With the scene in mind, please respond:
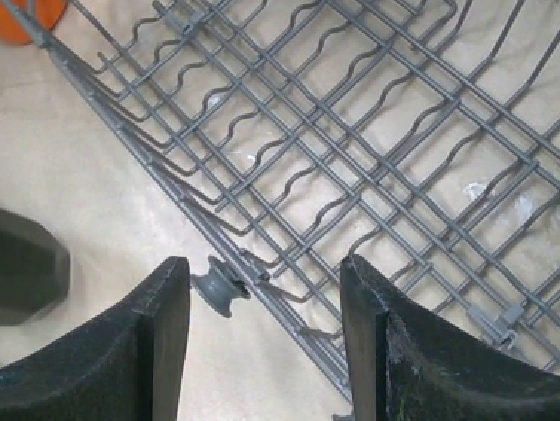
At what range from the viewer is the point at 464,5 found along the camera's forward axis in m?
0.377

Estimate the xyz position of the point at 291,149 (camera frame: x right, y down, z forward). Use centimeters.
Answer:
(0.8, -4.0, 38.6)

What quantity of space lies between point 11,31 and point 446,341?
467 mm

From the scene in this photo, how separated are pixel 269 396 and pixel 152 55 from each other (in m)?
0.259

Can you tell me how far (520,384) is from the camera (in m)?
0.069

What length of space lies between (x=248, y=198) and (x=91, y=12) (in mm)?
217

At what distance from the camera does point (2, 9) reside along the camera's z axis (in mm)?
429

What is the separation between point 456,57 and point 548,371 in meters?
0.194

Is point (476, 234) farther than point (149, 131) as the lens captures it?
No

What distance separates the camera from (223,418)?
1.176ft

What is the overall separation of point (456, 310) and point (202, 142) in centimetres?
19.7

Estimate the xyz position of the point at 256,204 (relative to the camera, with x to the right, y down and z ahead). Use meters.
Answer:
(-0.016, -0.004, 0.383)

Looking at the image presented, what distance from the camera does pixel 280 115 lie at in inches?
15.52

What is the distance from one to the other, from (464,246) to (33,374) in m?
0.300

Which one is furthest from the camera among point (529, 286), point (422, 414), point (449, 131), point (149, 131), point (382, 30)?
point (149, 131)

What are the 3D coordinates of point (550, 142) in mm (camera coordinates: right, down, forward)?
(157, -40, 340)

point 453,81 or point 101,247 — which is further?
point 101,247

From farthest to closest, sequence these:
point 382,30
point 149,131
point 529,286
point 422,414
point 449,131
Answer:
1. point 149,131
2. point 382,30
3. point 449,131
4. point 529,286
5. point 422,414

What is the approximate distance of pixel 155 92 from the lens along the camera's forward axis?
1.398 ft

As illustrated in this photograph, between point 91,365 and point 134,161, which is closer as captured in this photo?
point 91,365

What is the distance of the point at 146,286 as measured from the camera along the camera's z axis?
0.118 metres

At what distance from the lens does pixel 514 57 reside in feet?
1.183

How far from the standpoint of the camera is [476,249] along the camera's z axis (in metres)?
0.335
